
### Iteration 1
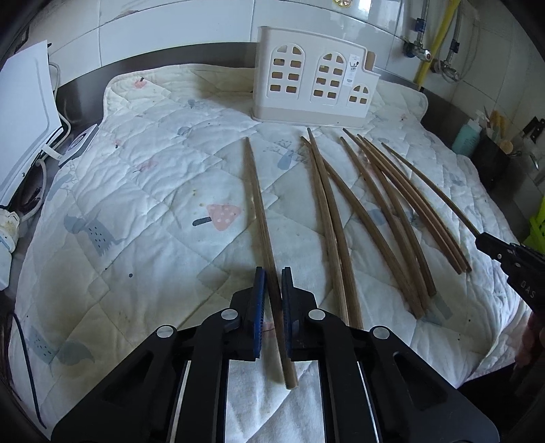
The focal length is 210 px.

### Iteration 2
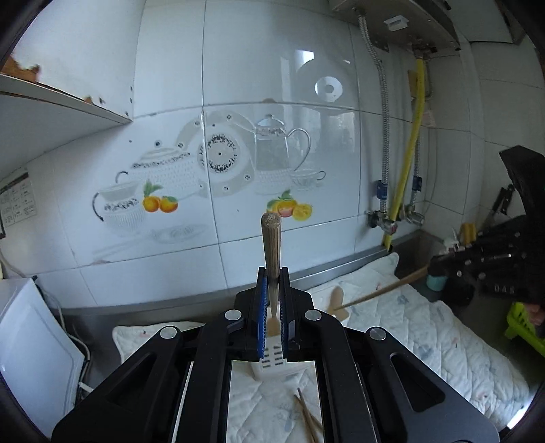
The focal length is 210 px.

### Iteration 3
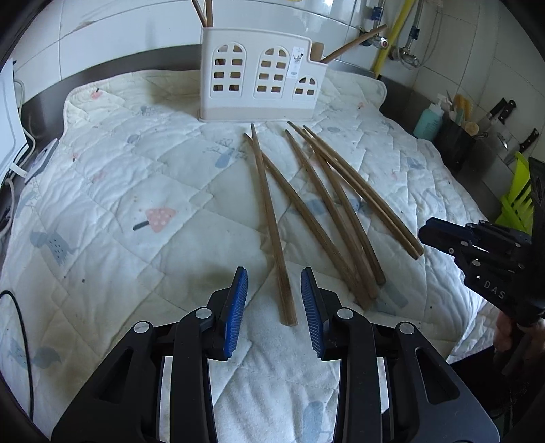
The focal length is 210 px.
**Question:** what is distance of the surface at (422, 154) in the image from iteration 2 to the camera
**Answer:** 52.1 centimetres

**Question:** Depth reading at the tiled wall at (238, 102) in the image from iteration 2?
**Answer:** 32.0 centimetres

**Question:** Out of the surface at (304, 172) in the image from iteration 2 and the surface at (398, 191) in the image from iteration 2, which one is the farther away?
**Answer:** the surface at (398, 191) in the image from iteration 2

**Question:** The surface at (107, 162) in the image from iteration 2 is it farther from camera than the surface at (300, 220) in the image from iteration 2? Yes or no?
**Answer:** no

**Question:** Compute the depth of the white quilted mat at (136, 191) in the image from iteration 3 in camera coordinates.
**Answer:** 16.6 centimetres

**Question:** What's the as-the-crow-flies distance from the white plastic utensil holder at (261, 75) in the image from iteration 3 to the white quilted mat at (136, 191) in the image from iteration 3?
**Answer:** 21.9 centimetres

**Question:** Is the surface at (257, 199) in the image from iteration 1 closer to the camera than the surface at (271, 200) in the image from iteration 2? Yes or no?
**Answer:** yes

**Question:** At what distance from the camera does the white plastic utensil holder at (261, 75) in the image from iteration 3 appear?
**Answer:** 24.1 centimetres

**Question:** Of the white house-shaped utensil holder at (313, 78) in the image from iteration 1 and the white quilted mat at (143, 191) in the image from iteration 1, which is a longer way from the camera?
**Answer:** the white house-shaped utensil holder

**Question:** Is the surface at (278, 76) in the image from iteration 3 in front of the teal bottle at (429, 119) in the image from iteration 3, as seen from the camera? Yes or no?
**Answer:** yes

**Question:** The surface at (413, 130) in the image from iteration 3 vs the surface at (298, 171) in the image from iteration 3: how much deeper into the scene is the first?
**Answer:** 29.0 centimetres

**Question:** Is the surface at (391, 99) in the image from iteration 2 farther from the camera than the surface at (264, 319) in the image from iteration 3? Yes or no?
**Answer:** yes

